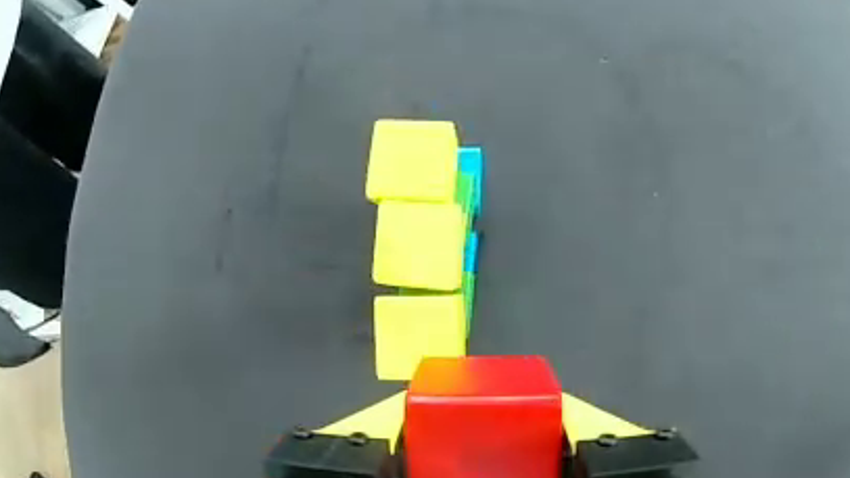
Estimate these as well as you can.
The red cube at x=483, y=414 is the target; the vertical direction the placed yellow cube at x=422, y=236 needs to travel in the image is down.
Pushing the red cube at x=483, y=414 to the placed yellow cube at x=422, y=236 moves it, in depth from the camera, farther
